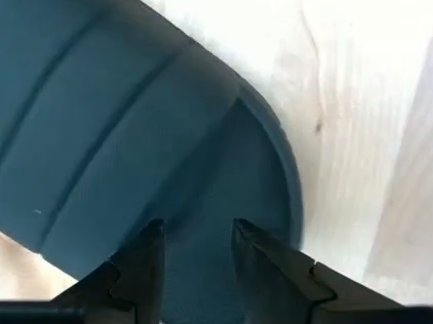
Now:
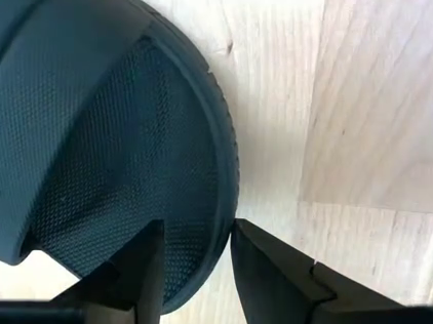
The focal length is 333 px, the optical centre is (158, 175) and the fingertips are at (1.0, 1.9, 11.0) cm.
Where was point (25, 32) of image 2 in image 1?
[149, 91]
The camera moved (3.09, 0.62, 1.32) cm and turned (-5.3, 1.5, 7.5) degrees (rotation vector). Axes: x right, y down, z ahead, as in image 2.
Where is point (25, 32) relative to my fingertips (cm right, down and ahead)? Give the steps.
Same point in image 1: (149, 91)
Lens distortion: small
Corrected for the turn = (149, 91) rotated by (5.3, -1.5, -7.5) degrees = (127, 60)
Parallax in x = 127 - 25 = 102 px
Pixels from centre = 127 - 158 = -31 px
Depth = (focal length * move right - pixels from centre * move ahead) / parallax = (333 * 3.09 - (-31) * 1.32) / 102 = (1028.97 - (-40.92)) / 102 = 1069.89 / 102 = 10.5 cm
Right of the camera = (x - centre x) * depth / focal length = (25 - 158) * 10.5 / 333 = -4.2 cm
Down from the camera = (y - centre y) * depth / focal length = (32 - 175) * 10.5 / 333 = -4.5 cm
Offset = (right, down, depth) - fingertips = (-4.2, -4.5, 10.5) - (1.0, 1.9, 11.0) = (-5.2, -6.4, -0.5) cm
Between the fingers? no
